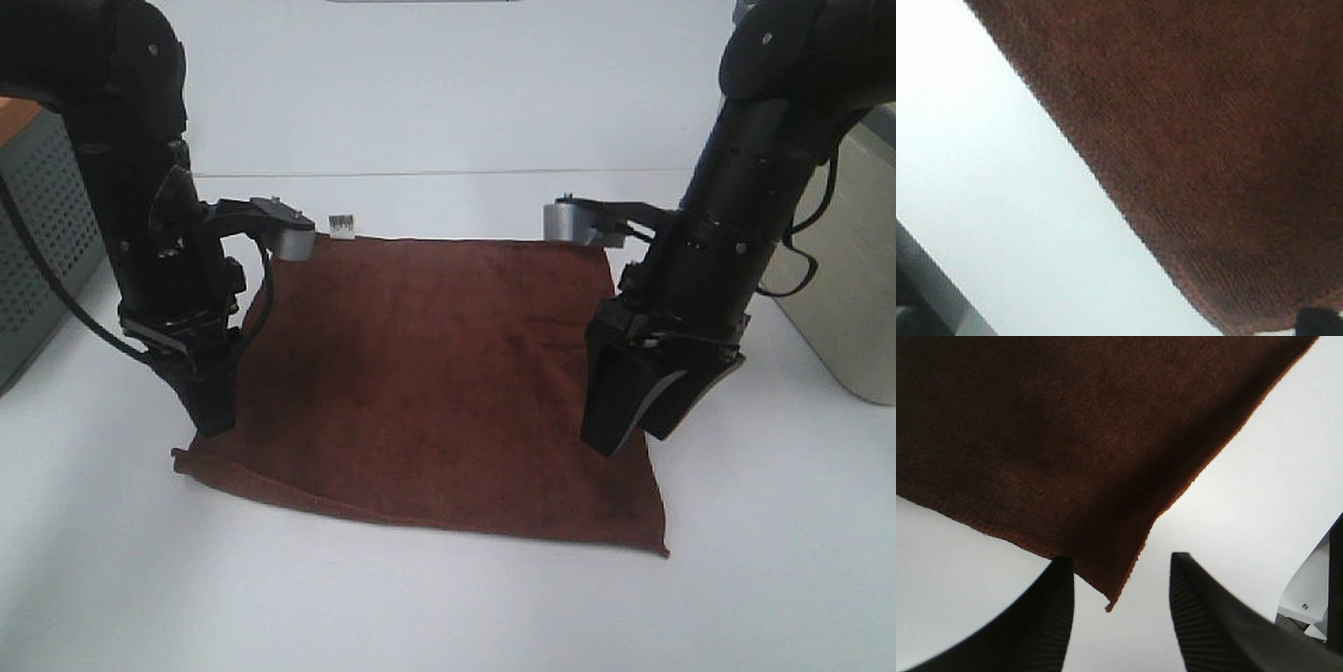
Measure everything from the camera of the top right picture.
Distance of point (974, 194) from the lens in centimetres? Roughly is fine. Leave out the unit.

17

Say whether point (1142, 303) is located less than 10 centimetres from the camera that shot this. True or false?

False.

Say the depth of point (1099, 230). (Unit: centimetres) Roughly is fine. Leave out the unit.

16

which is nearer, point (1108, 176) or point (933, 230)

point (1108, 176)

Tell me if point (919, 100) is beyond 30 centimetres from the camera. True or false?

False.

